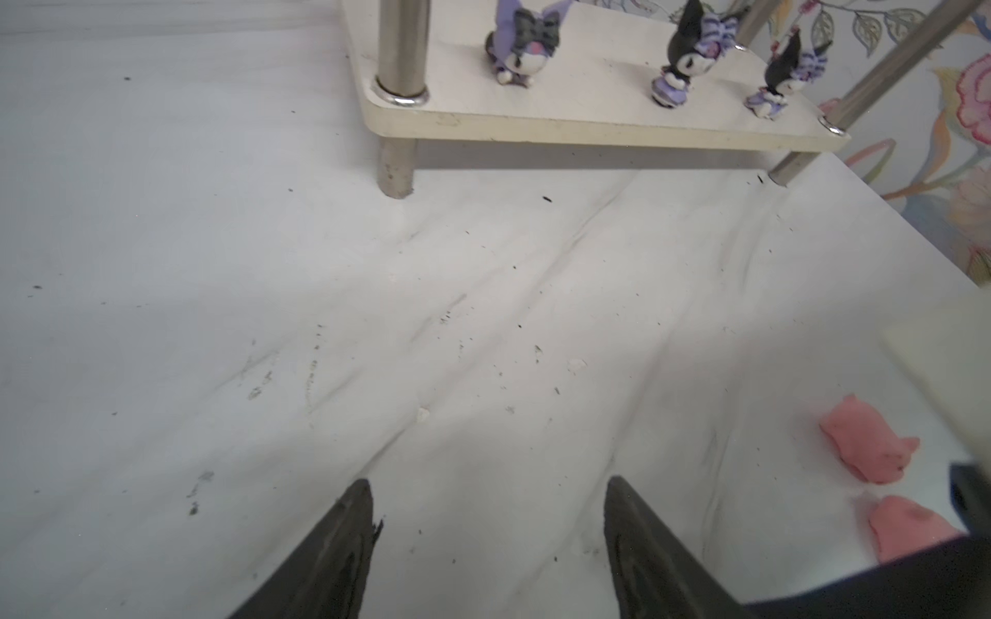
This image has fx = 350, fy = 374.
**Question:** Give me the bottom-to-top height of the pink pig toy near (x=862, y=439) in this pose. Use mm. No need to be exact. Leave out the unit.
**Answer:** 26

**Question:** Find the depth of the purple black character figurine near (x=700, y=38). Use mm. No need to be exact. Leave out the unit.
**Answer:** 235

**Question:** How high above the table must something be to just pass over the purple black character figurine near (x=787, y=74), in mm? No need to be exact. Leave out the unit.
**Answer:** 115

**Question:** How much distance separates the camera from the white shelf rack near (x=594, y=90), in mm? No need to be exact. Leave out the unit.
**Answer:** 259

